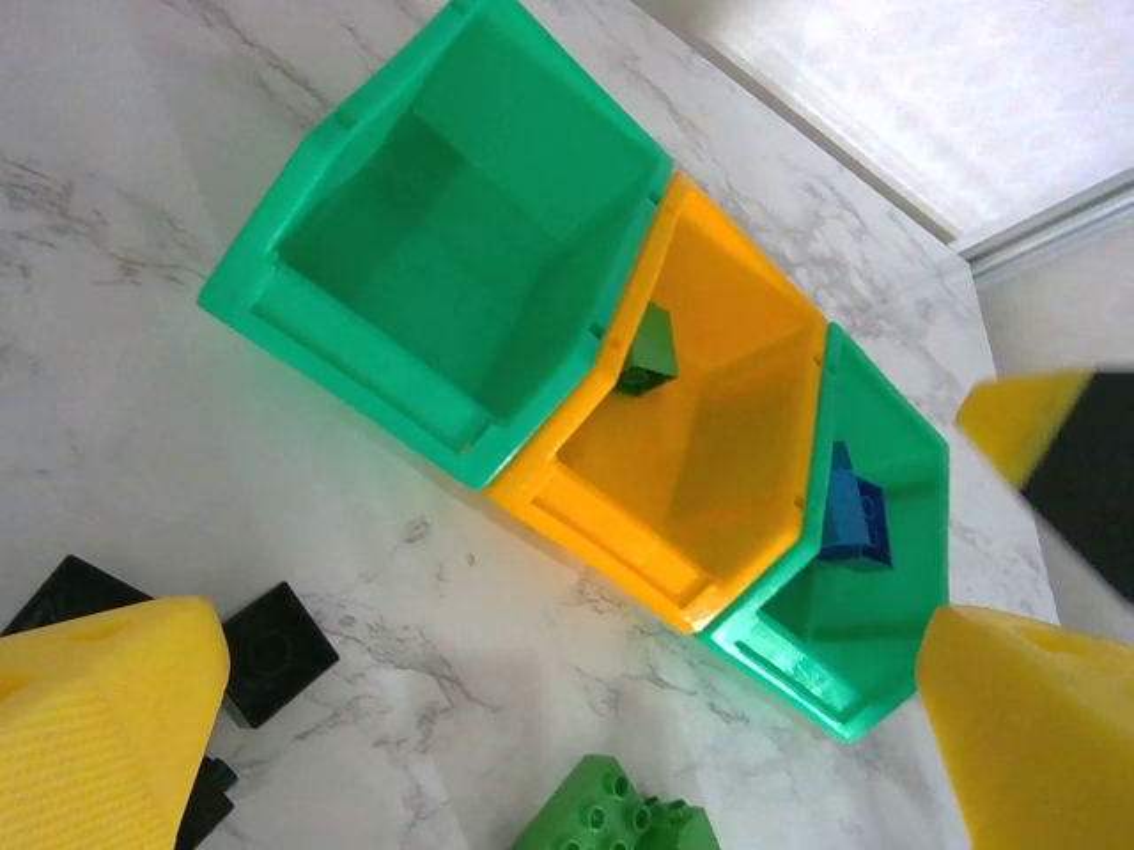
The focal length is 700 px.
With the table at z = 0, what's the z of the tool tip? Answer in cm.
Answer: 17.7 centimeters
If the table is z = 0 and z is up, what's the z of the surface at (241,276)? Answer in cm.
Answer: 4.3 centimeters
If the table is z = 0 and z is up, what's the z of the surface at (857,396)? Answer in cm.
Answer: 6.7 centimeters
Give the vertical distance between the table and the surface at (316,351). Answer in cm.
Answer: 3.4 centimeters
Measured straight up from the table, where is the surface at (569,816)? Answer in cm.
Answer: 1.7 centimeters
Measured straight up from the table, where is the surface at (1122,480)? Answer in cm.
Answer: 21.1 centimeters
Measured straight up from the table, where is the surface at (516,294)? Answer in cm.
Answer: 0.0 centimeters
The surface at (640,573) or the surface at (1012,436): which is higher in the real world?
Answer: the surface at (1012,436)
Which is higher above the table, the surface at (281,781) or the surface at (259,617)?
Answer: the surface at (259,617)
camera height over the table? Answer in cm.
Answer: 25.6 centimeters
